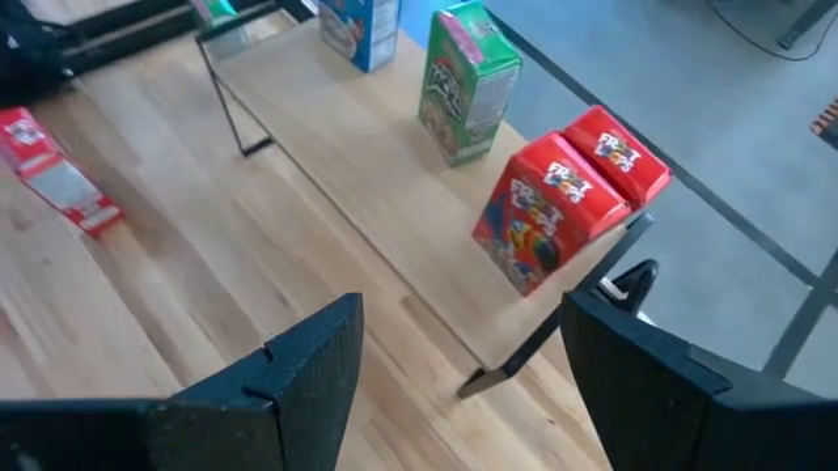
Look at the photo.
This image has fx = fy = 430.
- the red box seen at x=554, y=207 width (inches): 2.9
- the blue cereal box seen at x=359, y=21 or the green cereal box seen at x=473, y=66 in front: green cereal box
